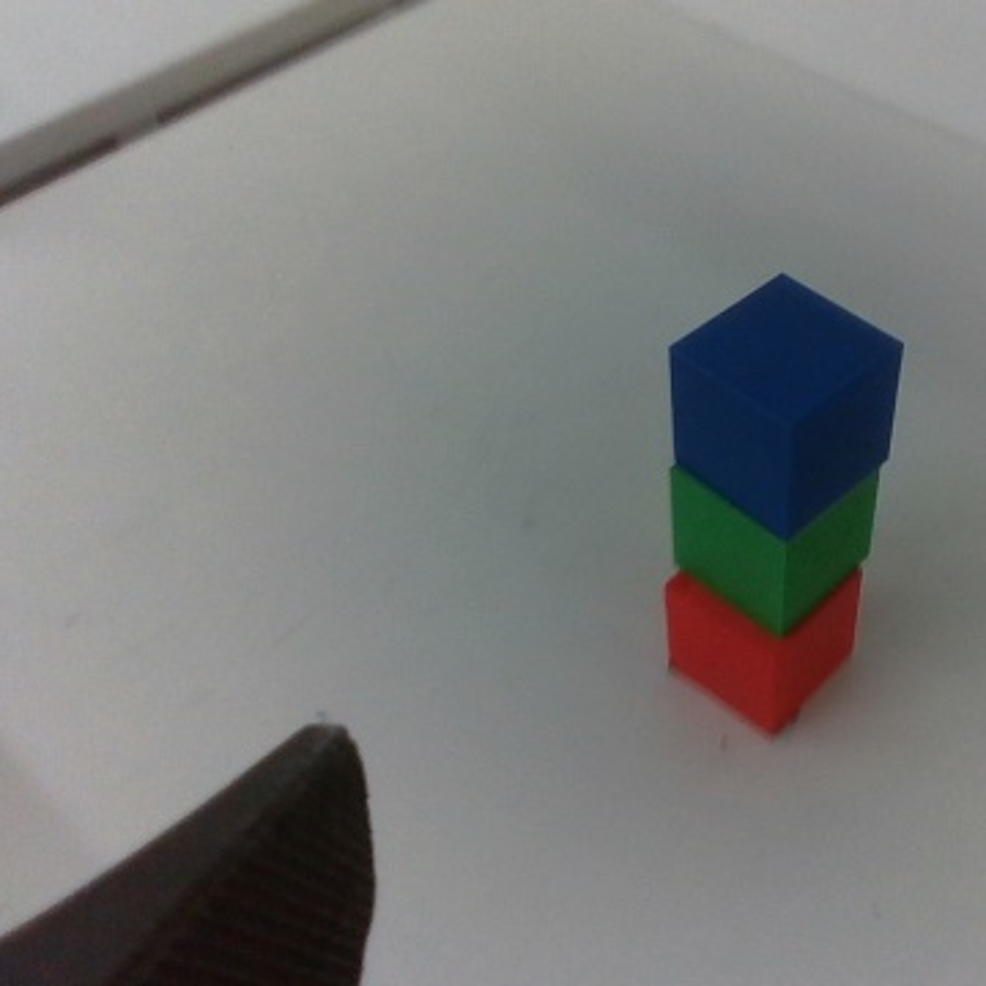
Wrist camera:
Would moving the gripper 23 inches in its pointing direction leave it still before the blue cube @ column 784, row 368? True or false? False
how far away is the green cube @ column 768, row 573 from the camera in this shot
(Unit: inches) 15.3 inches from the camera.
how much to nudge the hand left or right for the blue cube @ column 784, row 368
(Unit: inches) Looks like 0.9 inches to the right.
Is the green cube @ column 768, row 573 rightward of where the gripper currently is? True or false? True
